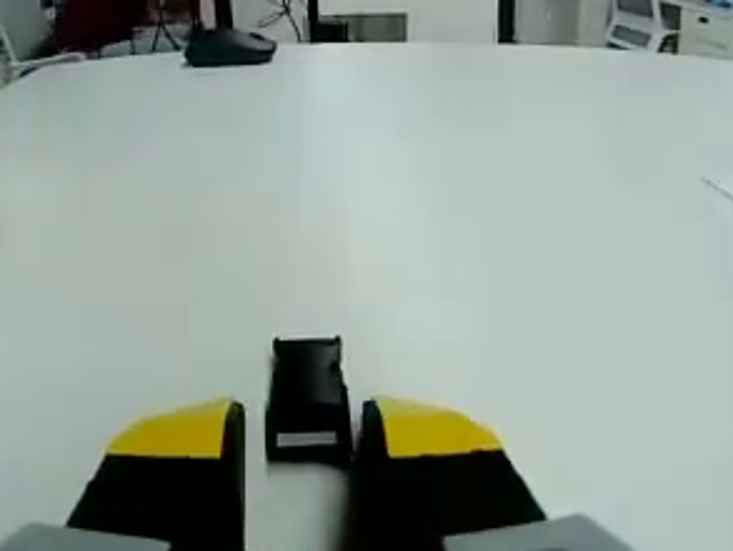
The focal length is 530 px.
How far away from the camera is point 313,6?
156.7cm

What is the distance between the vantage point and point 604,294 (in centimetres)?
18.4

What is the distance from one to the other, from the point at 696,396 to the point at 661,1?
10.836ft

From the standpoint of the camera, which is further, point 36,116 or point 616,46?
point 616,46

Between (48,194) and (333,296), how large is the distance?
0.587ft

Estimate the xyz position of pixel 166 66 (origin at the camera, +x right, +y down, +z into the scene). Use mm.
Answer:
(-218, -225, 516)

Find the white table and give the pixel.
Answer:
(586, 256)

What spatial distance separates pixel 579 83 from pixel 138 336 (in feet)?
1.474

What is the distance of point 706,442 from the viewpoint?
12.3 cm

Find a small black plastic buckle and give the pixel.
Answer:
(308, 386)

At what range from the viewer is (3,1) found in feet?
5.098

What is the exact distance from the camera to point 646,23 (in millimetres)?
2529

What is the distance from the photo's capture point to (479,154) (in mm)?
299

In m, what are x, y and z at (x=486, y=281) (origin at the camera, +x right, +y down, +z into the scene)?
(0.044, 0.003, 0.192)

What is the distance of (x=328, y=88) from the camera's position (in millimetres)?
423

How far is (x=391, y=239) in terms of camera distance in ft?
0.713

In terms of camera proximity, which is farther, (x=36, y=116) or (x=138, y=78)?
(x=138, y=78)

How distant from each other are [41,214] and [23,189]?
4.3 cm

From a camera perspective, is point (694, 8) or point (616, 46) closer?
point (694, 8)
